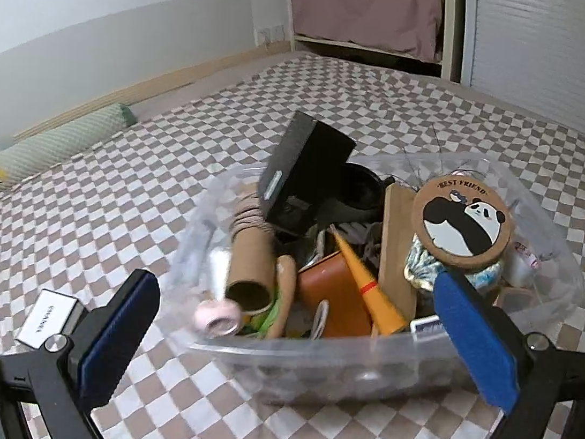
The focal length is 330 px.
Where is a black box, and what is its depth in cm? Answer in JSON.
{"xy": [301, 174], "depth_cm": 27.9}
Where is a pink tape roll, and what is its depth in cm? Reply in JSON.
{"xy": [217, 317], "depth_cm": 21.1}
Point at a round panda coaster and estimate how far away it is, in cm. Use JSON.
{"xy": [462, 220], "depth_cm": 26.2}
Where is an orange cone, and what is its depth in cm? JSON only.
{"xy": [387, 317], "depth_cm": 22.6}
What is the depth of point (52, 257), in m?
0.54
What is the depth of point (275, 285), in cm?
25.8
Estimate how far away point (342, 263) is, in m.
0.26
